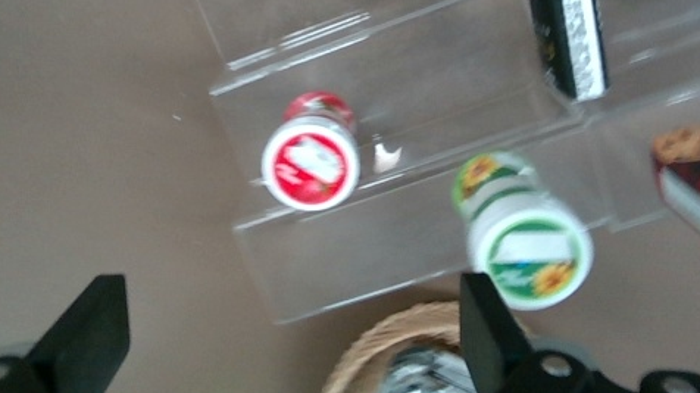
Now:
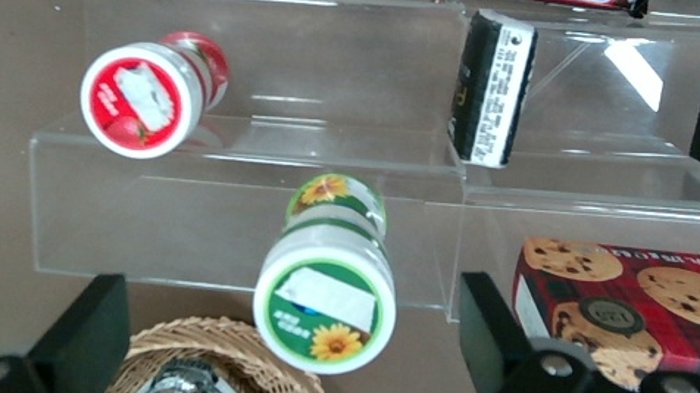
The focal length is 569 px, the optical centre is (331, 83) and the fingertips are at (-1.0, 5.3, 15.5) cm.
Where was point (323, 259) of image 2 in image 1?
[516, 223]
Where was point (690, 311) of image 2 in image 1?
out of view
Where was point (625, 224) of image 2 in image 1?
out of view
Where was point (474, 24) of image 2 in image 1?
out of view
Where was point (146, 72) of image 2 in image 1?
[308, 142]
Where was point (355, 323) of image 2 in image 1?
[561, 256]
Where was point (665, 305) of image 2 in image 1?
out of view
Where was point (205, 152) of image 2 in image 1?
[366, 182]
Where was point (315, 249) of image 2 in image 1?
[506, 219]
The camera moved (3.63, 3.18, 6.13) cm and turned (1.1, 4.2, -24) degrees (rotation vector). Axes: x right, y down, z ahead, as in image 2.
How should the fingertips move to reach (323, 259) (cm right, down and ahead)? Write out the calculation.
Same point in image 1: (516, 223)
Lens distortion: small
Corrected for the turn = (516, 223) rotated by (-1.1, -4.2, 24) degrees = (399, 286)
Parallax in x = 399 − 323 = 76 px
Pixels from centre = 399 − 331 = 68 px
Depth = (focal length × move right − pixels from centre × move ahead) ÷ parallax = (569 × 3.63 − 68 × 6.13) ÷ 76 = (2065.47 − 416.84) ÷ 76 = 1648.63 ÷ 76 = 21.7 cm
Right of the camera = (x − centre x) × depth ÷ focal length = (323 − 331) × 21.7 ÷ 569 = -0.3 cm
Down from the camera = (y − centre y) × depth ÷ focal length = (259 − 83) × 21.7 ÷ 569 = 6.7 cm
From the fingertips = (right, down, depth) − fingertips = (-0.3, 6.7, 21.7) − (-1.0, 5.3, 15.5) = (0.7, 1.4, 6.2) cm
Between the fingers? no
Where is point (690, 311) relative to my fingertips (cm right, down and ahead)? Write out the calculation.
Same point in image 1: out of view, so can't triangulate
Estimated depth ≈ 23.3 cm
Right of the camera ≈ 14.9 cm
Down from the camera ≈ 9.5 cm
From the fingertips = (right, down, depth) − fingertips = (14.9, 9.5, 23.3) − (-1.0, 5.3, 15.5) = (15.9, 4.2, 7.8) cm
Between the fingers? no
